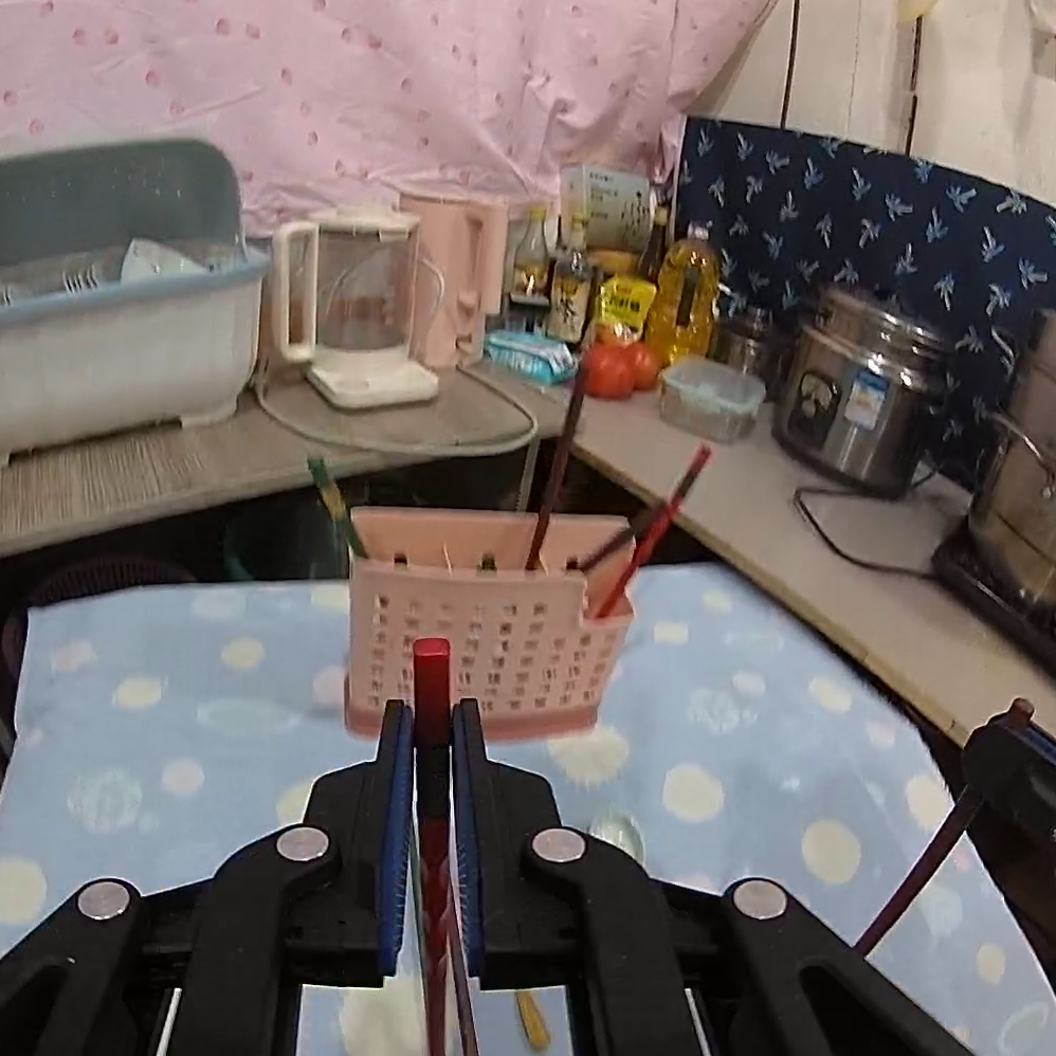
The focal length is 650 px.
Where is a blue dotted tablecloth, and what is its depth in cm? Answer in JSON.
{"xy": [177, 708], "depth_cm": 43.7}
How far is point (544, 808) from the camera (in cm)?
8.8
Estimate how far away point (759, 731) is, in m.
0.464
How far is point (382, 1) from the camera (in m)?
0.687
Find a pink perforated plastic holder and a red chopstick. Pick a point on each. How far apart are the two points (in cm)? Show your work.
Pink perforated plastic holder: pixel (484, 644), depth ~ 39.9 cm
Red chopstick: pixel (430, 696), depth ~ 11.8 cm
Difference in the image plane ~ 4.5 cm
Depth difference = 39.9 - 11.8 = 28.1 cm
Distance = sqrt(difference in the image plane**2 + depth difference**2) = sqrt(4.5**2 + 28.1**2) = 28.5 cm
